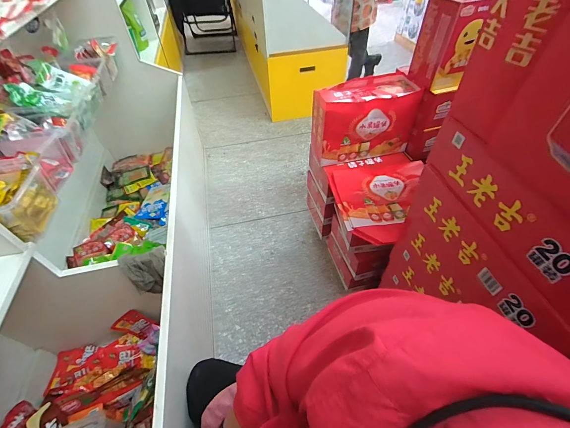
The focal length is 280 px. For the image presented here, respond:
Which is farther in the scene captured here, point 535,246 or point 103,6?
point 103,6

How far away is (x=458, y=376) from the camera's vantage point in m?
0.14

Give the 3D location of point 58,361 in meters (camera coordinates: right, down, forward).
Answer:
(-0.837, 0.545, 1.037)

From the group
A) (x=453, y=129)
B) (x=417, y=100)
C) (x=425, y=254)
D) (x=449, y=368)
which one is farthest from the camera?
(x=417, y=100)

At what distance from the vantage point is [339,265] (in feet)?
3.98

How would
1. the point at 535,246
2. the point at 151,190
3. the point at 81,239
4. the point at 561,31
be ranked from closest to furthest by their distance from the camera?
the point at 561,31 → the point at 535,246 → the point at 81,239 → the point at 151,190

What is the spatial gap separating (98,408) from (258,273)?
0.76m

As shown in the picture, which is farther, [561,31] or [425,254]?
[425,254]

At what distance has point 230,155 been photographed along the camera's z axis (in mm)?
2042

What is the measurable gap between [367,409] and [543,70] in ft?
1.52

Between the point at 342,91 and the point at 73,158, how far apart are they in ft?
3.03

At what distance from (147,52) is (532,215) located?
2.29 meters

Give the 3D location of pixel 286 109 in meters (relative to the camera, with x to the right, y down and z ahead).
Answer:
(0.014, -0.862, 2.316)

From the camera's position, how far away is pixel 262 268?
1411mm

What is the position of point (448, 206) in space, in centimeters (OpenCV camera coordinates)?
(33.9, -1.6, 58.1)

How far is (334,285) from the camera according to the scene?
4.271ft

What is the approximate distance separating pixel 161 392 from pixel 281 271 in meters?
0.87

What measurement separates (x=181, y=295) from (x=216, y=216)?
2.989 ft

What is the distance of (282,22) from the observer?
6.627ft

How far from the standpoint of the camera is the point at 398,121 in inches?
44.89

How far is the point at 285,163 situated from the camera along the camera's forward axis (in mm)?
1999

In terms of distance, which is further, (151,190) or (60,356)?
(151,190)

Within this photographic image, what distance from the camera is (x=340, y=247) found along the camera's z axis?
1.17m
